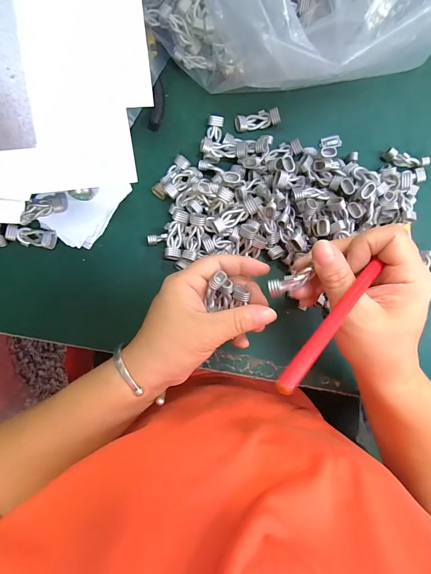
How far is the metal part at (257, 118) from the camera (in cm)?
30.8
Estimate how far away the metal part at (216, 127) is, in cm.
30.4
